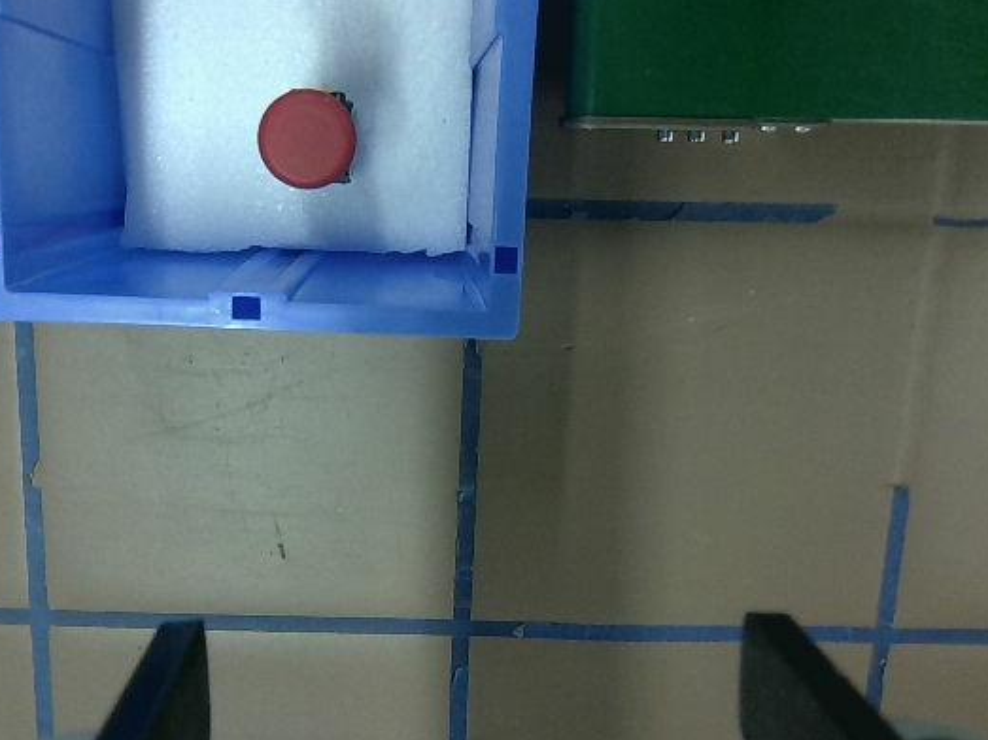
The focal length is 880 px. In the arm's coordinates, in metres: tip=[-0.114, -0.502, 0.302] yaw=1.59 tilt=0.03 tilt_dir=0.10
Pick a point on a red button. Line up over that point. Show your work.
Red button: pixel (308, 134)
Going straight down, the gripper lands at: (425, 350)
Error right in the picture ≈ -0.045 m
Error up in the picture ≈ 0.106 m
Picture right, in the arm's axes = (cos(yaw), sin(yaw)) = (cos(1.59), sin(1.59)) = (-0.019, 1.000)
Picture up, in the arm's axes = (-sin(yaw), cos(yaw)) = (-1.000, -0.019)
Move = error right × picture right + error up × picture up = -0.045 × (-0.019, 1.000) + 0.106 × (-1.000, -0.019) = (-0.105, -0.047) m
Goal = tip + move = (-0.114, -0.502) + (-0.105, -0.047) = (-0.219, -0.549) m
Length of the move = √((-0.105)² + (-0.047)²) = 0.115 m
Lined up already (within 0.02 m)? 0.115 ≥ 0.02, so no
